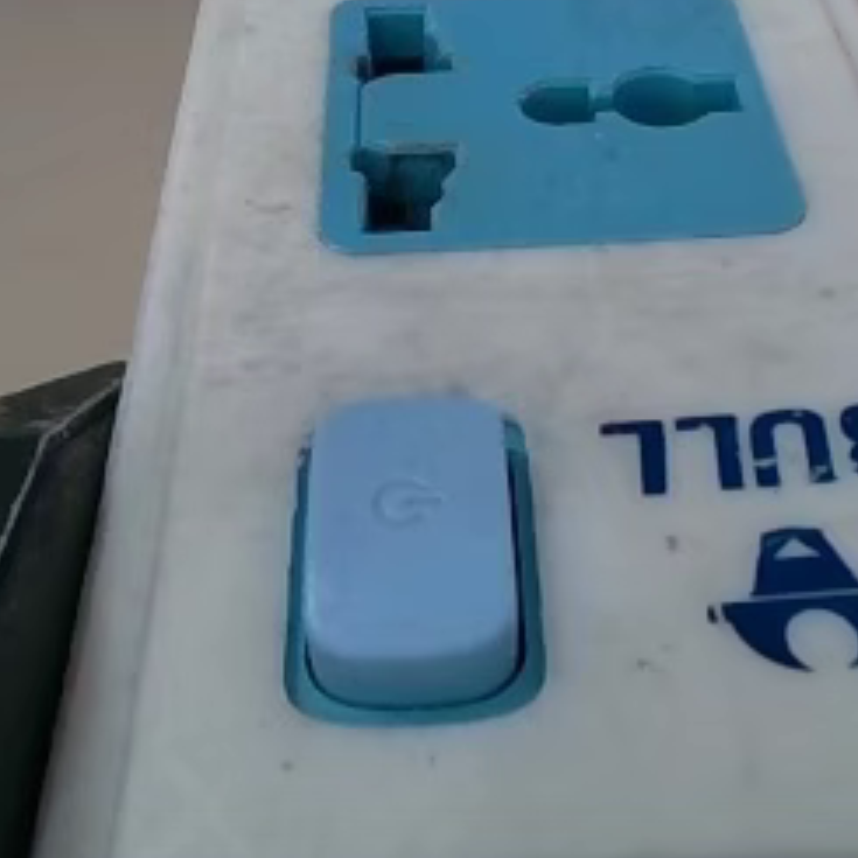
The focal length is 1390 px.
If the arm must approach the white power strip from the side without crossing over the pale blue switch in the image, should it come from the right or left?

right

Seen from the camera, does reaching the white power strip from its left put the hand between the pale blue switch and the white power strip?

yes

